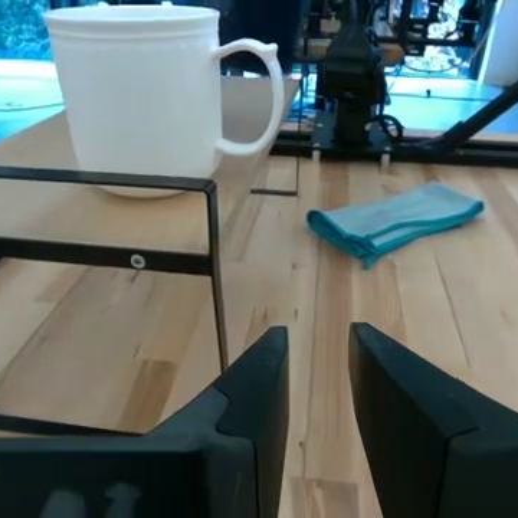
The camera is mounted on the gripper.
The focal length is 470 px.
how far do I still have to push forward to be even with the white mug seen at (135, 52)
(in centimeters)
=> About 13.7cm.
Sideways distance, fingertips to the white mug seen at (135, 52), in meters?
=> Left by 0.074m.
